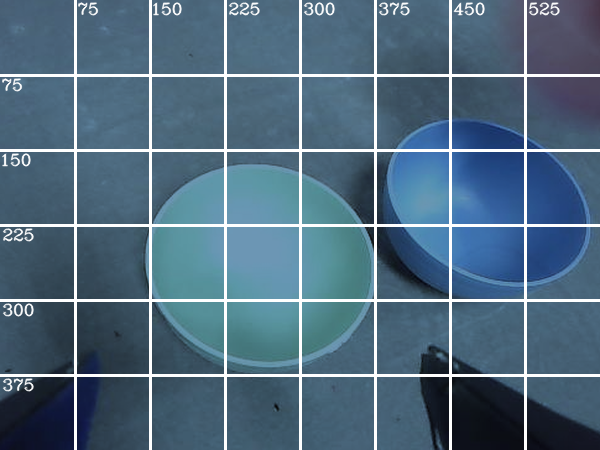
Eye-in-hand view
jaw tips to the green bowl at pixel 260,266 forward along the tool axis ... 0.288 metres.
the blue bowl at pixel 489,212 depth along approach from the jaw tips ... 0.338 metres.
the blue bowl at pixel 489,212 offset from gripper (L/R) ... Right 0.190 metres.
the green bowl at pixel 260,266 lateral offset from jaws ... Left 0.001 metres.
